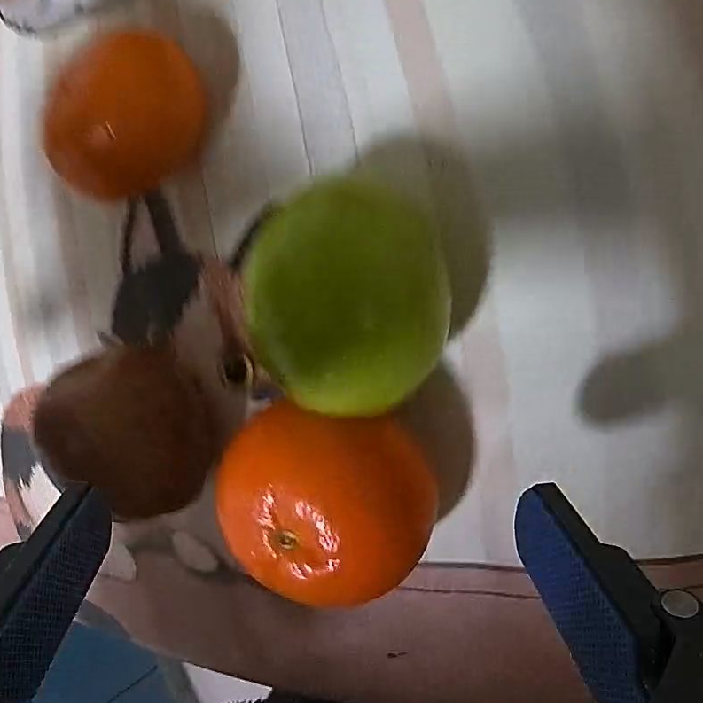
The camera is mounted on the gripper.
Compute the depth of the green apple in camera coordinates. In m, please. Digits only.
0.122

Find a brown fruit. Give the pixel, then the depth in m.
x=136, y=432, 0.169 m

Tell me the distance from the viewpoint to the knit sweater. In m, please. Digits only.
not in the image

